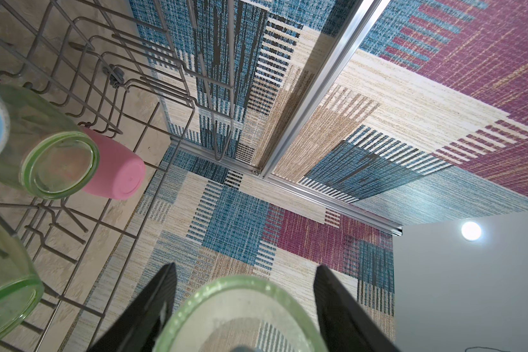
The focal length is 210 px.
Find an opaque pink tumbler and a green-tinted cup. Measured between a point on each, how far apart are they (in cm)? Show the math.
Opaque pink tumbler: at (117, 179), depth: about 27.3 cm
Green-tinted cup: at (47, 162), depth: about 18.1 cm
Gap in the image plane: about 2.4 cm
Depth gap = 27.3 - 18.1 = 9.2 cm
Distance = sqrt(gap in the image plane^2 + depth gap^2) = sqrt(2.4^2 + 9.2^2) = 9.5 cm
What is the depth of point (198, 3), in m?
0.380
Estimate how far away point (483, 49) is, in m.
0.288
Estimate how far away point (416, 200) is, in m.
0.635
